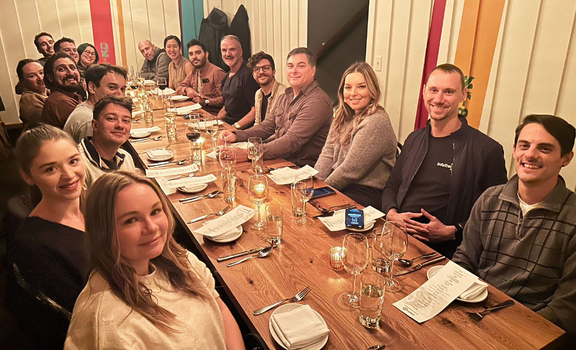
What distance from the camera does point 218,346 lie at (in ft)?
4.04

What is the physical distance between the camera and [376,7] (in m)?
3.68

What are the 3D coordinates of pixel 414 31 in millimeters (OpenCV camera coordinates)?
(1061, -1208, 3371)

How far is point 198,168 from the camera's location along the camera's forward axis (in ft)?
8.10

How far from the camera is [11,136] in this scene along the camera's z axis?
6.18 metres

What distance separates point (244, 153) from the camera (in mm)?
2662

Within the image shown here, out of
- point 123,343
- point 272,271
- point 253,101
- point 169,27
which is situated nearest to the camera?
point 123,343

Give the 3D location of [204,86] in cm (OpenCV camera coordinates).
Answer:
(-108, -115, 522)

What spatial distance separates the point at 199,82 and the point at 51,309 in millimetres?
4410

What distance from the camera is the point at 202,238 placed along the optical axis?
1.69 m

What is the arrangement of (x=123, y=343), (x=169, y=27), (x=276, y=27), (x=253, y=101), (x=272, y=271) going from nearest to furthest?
(x=123, y=343)
(x=272, y=271)
(x=253, y=101)
(x=276, y=27)
(x=169, y=27)

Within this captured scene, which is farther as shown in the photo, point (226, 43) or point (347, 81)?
point (226, 43)

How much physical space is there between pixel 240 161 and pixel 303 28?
2805 mm

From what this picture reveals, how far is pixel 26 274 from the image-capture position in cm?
129

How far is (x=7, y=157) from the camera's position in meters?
5.18

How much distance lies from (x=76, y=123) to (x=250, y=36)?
12.5ft

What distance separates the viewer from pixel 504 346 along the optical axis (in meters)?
1.14

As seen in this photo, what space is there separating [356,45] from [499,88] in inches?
82.4

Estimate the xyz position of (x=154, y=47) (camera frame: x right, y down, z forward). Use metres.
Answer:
(-2.18, -2.08, 6.57)

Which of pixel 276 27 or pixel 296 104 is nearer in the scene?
pixel 296 104

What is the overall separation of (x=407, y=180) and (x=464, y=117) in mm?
469

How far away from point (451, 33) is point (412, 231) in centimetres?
180

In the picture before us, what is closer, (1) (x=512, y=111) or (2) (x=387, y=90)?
(1) (x=512, y=111)
